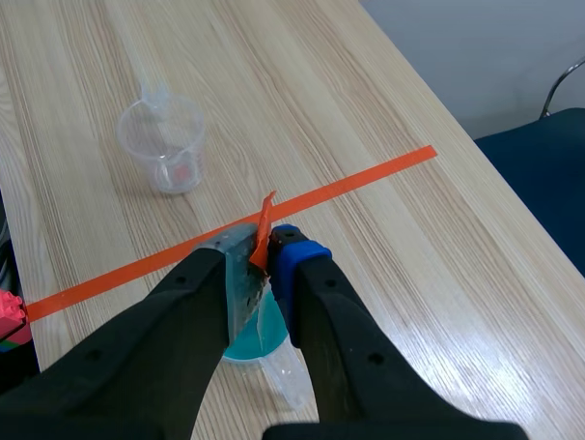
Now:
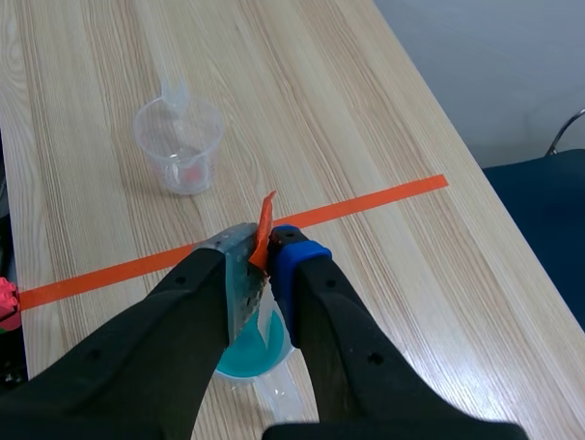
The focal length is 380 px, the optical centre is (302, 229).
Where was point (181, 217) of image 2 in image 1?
[176, 215]
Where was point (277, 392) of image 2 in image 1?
[284, 372]
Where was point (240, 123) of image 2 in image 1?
[224, 118]
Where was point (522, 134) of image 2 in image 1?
[513, 102]
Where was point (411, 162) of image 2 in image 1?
[398, 137]
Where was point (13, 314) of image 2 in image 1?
[23, 327]
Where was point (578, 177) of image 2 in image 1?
[574, 136]
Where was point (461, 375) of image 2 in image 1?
[469, 339]
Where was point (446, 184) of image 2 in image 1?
[435, 154]
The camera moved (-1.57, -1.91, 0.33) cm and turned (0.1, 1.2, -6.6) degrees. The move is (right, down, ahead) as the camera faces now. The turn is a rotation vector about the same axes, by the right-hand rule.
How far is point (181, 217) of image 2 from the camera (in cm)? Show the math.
In image 1: (176, 215)
Lens distortion: small
Corrected for the turn = (176, 215) rotated by (-0.1, -1.2, 6.6) degrees = (170, 201)
Parallax in y = 201 - 217 = -16 px
Pixels from centre = 201 - 229 = -28 px
Depth = (focal length * move down - pixels from centre * move ahead) / parallax = (380 * (-1.91) - (-28) * 0.33) / (-16) = (-725.8 - (-9.24)) / (-16) = -716.56 / (-16) = 44.8 cm
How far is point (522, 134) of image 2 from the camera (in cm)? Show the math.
In image 1: (513, 102)
Lens distortion: small
Corrected for the turn = (513, 102) rotated by (-0.1, -1.2, 6.6) degrees = (516, 129)
Parallax in x = 516 - 522 = -6 px, too small to triangulate
Depth ≈ 111.4 cm
